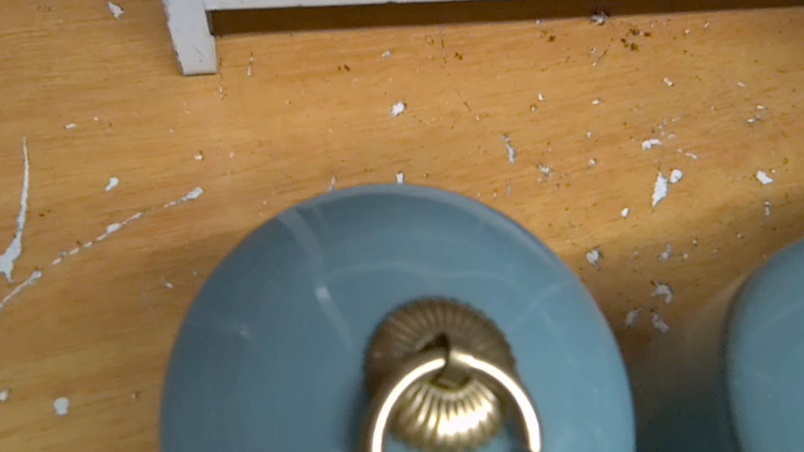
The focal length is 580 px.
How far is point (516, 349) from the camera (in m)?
0.086
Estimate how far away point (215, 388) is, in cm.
8.1
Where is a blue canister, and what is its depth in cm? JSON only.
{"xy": [401, 405], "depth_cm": 7.5}
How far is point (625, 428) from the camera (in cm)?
9.2
